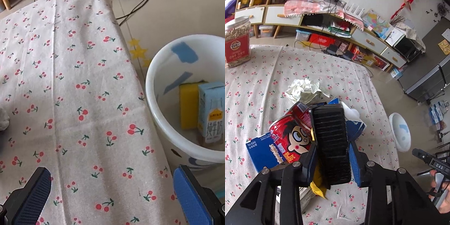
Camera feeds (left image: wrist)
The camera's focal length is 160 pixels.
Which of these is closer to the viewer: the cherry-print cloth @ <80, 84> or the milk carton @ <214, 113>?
The cherry-print cloth.

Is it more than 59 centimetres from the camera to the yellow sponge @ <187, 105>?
No.

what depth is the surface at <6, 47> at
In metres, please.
0.334 metres.

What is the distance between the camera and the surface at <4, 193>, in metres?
0.210 metres.

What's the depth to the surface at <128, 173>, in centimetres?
19.5 centimetres.

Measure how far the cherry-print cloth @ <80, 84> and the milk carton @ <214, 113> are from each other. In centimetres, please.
22.4 centimetres.

